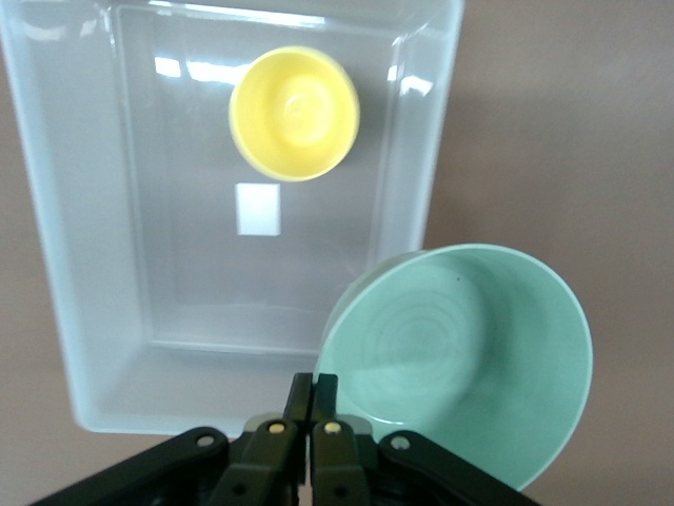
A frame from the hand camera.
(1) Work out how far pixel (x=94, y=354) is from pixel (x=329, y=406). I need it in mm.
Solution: Approx. 266 mm.
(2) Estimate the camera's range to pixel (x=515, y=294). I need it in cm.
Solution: Approx. 18.5 cm.
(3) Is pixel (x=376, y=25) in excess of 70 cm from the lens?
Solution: No.
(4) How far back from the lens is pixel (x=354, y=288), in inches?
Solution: Approx. 6.7 in.
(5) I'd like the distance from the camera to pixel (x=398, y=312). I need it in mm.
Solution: Approx. 199 mm.
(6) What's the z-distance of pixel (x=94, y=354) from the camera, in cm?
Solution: Approx. 31.9 cm.
